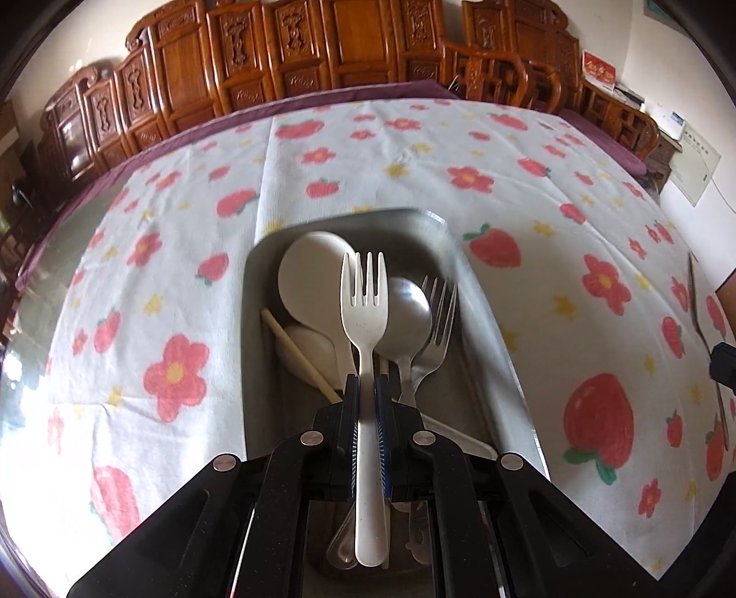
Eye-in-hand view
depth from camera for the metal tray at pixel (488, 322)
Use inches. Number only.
5.0

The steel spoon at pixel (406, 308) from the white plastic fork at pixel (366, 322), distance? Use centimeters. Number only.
3.5

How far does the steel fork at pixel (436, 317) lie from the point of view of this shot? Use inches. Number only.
6.6

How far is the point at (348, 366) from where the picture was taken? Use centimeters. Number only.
14.9

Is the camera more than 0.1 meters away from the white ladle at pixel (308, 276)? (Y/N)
Y

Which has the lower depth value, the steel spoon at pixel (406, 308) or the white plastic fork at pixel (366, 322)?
white plastic fork

